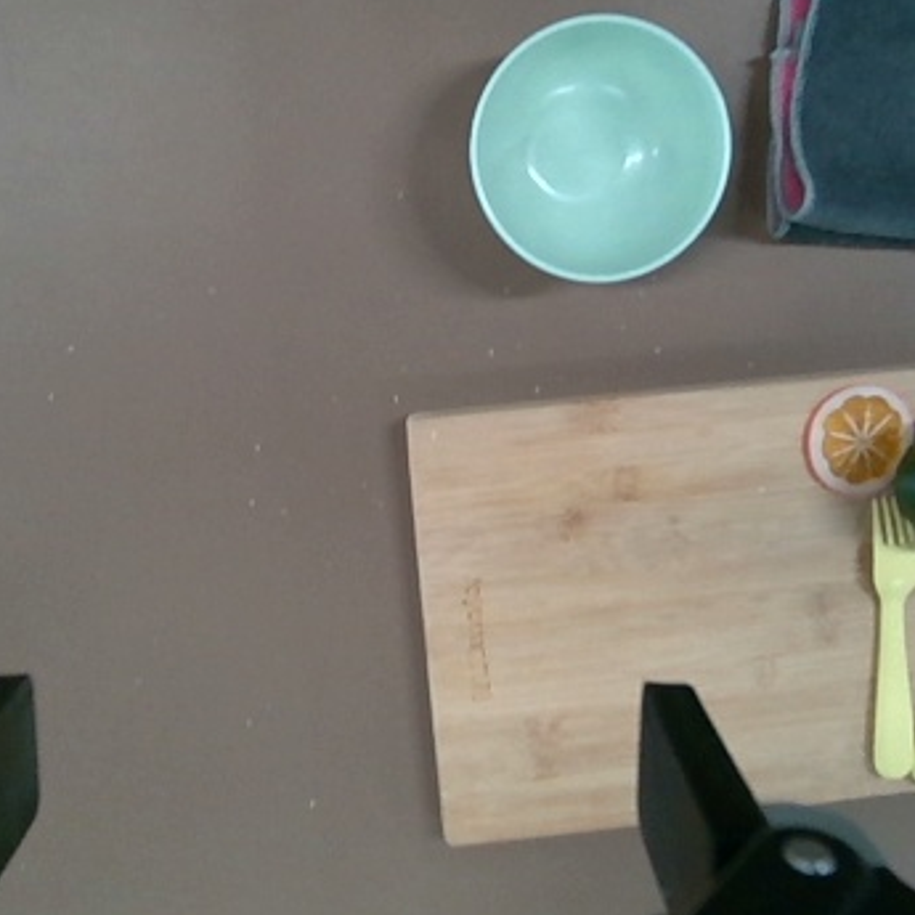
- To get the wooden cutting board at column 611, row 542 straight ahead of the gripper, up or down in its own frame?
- Down.
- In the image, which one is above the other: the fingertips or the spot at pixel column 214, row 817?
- The fingertips.
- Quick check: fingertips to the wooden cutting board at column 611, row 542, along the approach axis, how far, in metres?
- 0.36 m.
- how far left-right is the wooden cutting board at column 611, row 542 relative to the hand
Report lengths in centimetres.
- Right 12 cm.
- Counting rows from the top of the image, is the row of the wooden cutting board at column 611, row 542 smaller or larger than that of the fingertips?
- Smaller.
